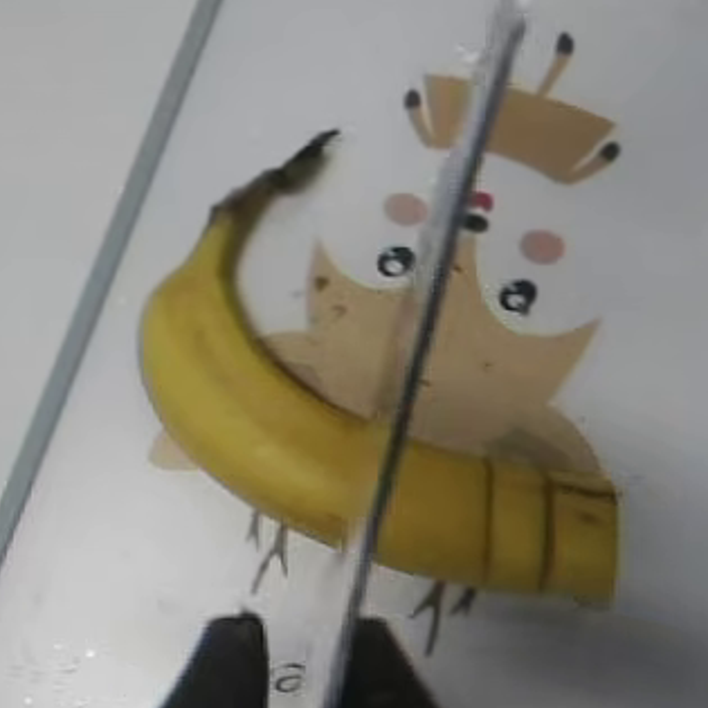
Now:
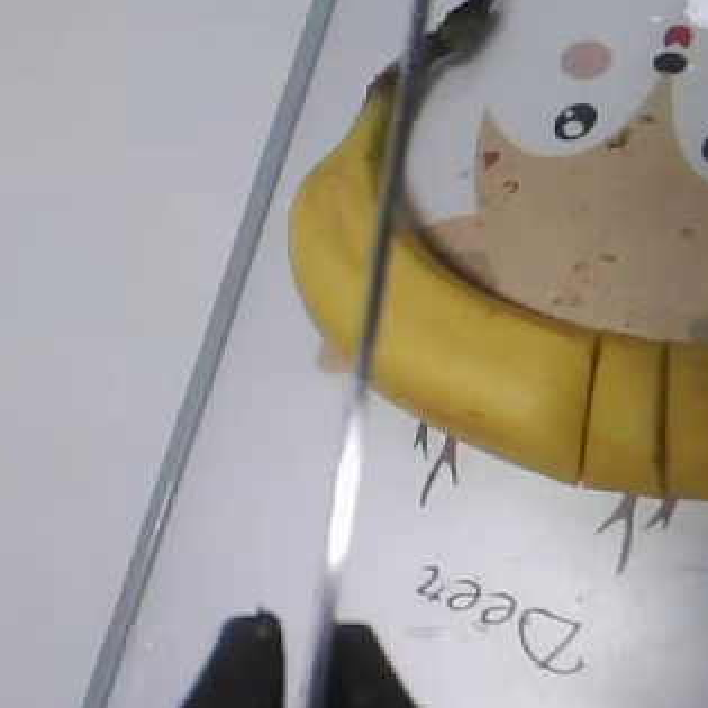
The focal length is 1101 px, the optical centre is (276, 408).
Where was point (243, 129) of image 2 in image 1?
[75, 220]
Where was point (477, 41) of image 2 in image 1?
[309, 177]
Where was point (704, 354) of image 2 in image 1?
[518, 474]
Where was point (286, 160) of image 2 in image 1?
[121, 257]
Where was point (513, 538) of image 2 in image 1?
hidden
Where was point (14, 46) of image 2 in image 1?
out of view
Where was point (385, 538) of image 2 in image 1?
hidden
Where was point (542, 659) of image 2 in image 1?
out of view
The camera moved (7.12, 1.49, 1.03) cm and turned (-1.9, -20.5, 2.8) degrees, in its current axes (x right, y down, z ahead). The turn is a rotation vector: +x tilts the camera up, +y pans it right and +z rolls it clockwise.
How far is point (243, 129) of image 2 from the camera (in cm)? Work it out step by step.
Match in image 1: (75, 220)
Lens distortion: small
Without the rotation = (75, 220) rotated by (1.9, 20.5, -2.8) degrees = (463, 183)
Shift in x = 463 - 243 = 220 px
Pixels from centre = 463 - 276 = 187 px
Depth = (focal length × move right - pixels from centre × move ahead) / shift = (1101 × 7.12 - 187 × 1.03) / 220 = (7839.12 - 192.61) / 220 = 7646.51 / 220 = 34.8 cm
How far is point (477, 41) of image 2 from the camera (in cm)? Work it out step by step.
Match in image 1: (309, 177)
Lens distortion: small
Without the rotation = (309, 177) rotated by (1.9, 20.5, -2.8) degrees = (714, 107)
Shift in x = 714 - 477 = 237 px
Pixels from centre = 714 - 276 = 438 px
Depth = (focal length × move right - pixels from centre × move ahead) / shift = (1101 × 7.12 - 438 × 1.03) / 237 = (7839.12 - 451.14) / 237 = 7387.98 / 237 = 31.2 cm
